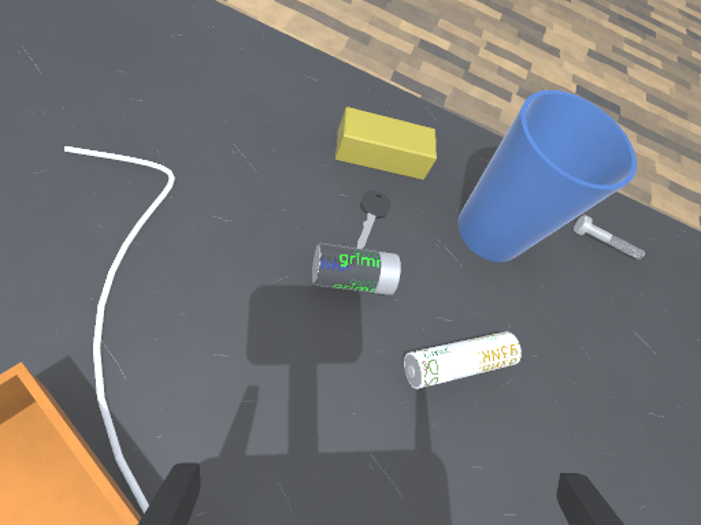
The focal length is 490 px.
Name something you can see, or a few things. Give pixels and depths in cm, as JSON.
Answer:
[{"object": "key", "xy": [373, 212], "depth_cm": 34.2}, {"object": "cup", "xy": [536, 186], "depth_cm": 27.8}, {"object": "bolt", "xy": [586, 227], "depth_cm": 37.9}, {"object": "battery", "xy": [355, 270], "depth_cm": 29.0}, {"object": "block", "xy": [385, 144], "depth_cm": 34.4}]

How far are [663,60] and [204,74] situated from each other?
2477 millimetres

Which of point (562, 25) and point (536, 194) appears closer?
point (536, 194)

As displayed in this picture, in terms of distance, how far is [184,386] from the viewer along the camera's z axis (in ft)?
0.84

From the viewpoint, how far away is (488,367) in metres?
0.29

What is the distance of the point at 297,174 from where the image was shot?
0.34 metres

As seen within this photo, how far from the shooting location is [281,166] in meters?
0.34

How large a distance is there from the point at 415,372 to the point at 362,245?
9.2 cm

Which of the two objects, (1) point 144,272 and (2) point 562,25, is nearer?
(1) point 144,272

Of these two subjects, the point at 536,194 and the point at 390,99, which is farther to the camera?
the point at 390,99

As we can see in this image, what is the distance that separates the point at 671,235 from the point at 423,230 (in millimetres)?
233

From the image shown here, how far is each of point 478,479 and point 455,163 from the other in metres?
0.23

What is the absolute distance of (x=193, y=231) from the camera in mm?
301

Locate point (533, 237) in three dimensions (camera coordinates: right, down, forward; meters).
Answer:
(0.118, -0.016, 0.317)

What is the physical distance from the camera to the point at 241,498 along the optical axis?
0.783ft

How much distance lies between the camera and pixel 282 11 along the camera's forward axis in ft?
5.38

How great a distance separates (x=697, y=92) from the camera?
6.995 ft

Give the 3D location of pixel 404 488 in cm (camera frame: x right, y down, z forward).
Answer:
(2.9, 12.0, 26.1)
